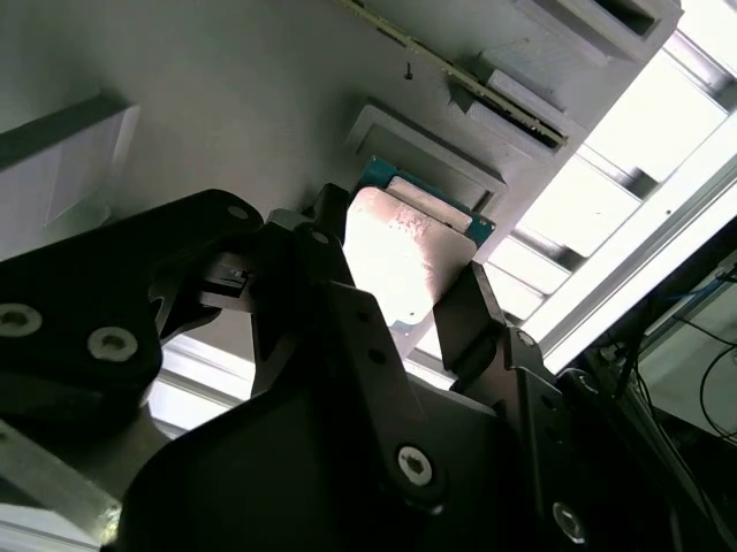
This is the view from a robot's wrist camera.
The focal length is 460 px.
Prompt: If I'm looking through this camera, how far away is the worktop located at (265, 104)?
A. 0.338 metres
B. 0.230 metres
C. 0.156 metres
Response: C. 0.156 metres

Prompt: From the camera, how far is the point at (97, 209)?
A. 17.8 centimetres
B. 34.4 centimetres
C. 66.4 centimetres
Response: A. 17.8 centimetres

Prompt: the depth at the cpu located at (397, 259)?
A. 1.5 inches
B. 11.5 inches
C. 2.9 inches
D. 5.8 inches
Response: D. 5.8 inches

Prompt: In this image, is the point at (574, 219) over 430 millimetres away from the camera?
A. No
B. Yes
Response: A. No

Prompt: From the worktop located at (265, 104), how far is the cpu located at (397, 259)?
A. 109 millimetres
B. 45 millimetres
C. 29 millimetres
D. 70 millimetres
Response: D. 70 millimetres

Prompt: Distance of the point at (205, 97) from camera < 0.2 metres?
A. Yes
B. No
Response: A. Yes

